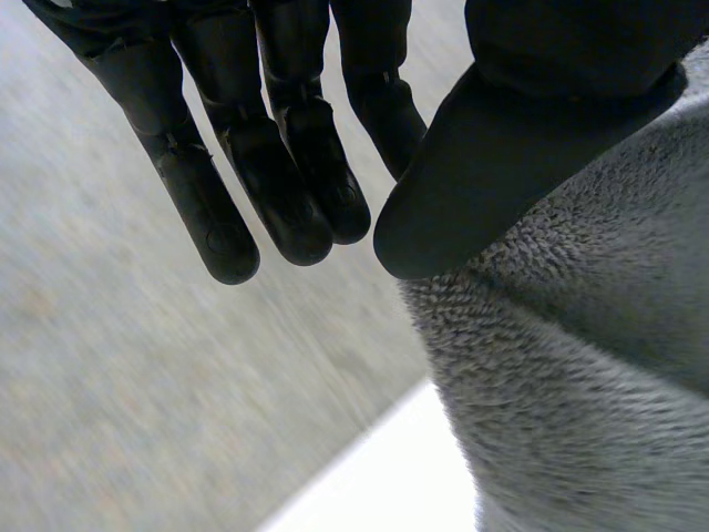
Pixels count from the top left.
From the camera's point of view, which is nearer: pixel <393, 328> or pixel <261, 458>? pixel <261, 458>
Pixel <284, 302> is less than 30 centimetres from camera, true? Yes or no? no
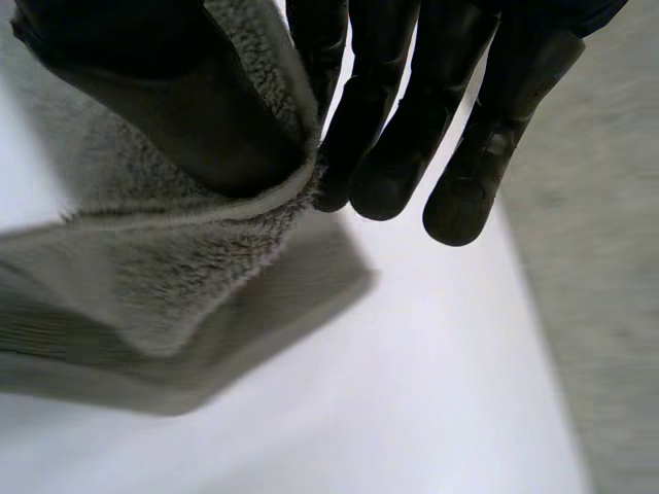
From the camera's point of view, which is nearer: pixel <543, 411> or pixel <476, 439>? pixel <476, 439>
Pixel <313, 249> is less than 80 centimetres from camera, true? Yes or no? yes
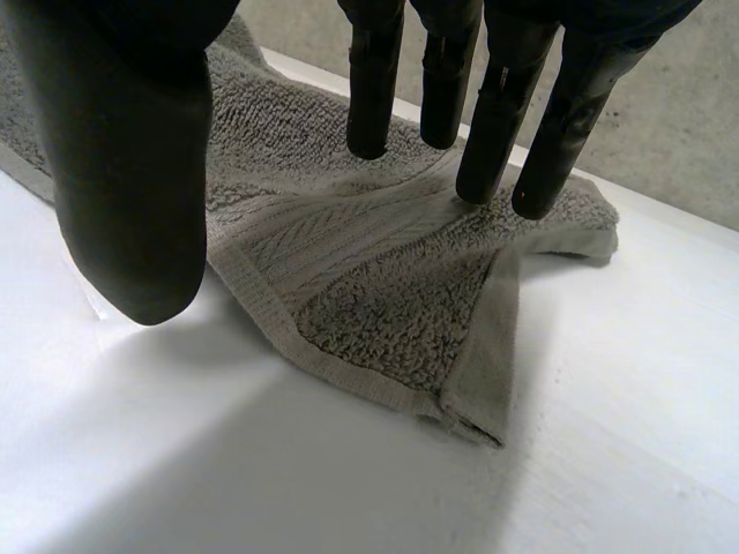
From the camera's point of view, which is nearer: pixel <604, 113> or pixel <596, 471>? pixel <596, 471>
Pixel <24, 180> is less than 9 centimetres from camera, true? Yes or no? no
